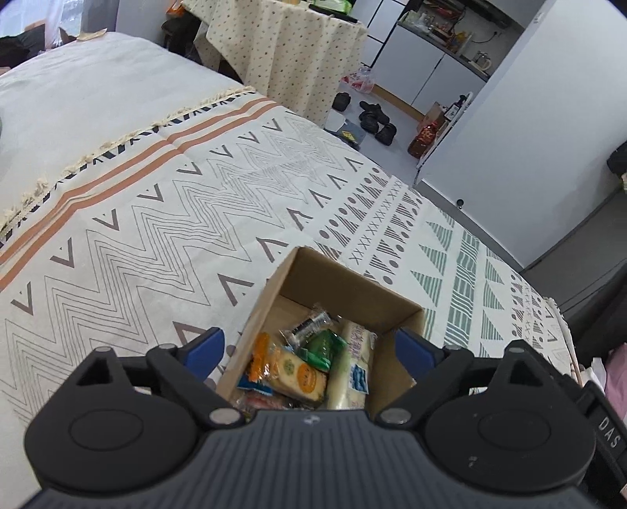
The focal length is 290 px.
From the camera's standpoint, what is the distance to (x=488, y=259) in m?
0.586

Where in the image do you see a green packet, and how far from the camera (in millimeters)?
(323, 349), 277 millimeters

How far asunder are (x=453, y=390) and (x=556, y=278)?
1.683 metres

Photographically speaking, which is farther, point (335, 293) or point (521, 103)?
point (521, 103)

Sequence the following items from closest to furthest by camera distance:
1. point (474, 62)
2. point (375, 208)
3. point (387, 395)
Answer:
point (387, 395), point (375, 208), point (474, 62)

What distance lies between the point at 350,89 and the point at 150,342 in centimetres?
236.9

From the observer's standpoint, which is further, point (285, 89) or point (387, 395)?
point (285, 89)

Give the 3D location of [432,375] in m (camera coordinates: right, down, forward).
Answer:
(0.036, 0.034, 0.075)

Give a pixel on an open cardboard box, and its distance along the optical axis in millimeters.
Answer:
[314, 273], 293 millimeters

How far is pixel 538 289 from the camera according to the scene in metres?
1.276

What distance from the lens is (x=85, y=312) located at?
240 millimetres

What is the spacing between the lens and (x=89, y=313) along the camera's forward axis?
0.793 ft

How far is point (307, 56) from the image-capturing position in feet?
2.157

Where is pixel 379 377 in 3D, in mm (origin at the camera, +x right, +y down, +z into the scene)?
(75, 128, 293)

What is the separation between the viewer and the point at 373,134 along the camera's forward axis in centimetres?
171.0

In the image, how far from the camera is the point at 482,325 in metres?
0.459

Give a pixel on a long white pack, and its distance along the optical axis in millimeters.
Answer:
(353, 364), 277 millimeters

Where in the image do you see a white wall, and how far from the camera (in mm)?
(521, 129), 1048 mm

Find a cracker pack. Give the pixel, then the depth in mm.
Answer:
(300, 374), 256 mm

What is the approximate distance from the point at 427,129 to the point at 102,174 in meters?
1.782

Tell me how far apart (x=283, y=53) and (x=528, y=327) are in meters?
0.908

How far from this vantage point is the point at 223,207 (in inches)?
15.54
